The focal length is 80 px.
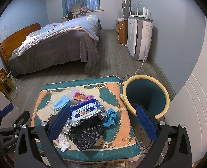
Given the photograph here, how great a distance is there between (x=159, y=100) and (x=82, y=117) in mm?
423

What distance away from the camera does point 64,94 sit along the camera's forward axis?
427mm

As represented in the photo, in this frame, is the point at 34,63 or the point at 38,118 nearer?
the point at 38,118

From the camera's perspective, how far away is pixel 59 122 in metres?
0.074

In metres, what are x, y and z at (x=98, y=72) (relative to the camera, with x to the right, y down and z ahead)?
(-0.055, -0.127, 0.907)

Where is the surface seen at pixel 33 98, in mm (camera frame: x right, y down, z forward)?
(-814, 175, 690)

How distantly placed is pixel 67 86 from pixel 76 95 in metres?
0.153

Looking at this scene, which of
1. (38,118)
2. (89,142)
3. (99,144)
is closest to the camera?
(89,142)

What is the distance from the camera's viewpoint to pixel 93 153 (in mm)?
218

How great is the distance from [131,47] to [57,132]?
117.9 centimetres

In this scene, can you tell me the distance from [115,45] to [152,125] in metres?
1.603

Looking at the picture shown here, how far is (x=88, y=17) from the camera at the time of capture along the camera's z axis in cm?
134.1

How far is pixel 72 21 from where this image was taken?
1.300 m

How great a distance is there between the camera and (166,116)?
46.3 centimetres

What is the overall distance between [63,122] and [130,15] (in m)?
1.251

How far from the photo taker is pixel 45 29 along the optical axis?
1.425m

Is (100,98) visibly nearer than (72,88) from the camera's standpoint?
Yes

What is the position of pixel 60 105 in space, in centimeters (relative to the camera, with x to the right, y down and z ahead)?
(-19.1, 9.6, 31.7)

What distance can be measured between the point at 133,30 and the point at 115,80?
29.99 inches

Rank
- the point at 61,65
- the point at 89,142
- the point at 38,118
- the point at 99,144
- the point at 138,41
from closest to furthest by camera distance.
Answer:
the point at 89,142
the point at 99,144
the point at 38,118
the point at 138,41
the point at 61,65

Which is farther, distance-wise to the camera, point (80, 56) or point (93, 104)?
point (80, 56)

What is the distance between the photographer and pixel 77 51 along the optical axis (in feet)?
2.465

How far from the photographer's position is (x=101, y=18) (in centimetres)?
232.7
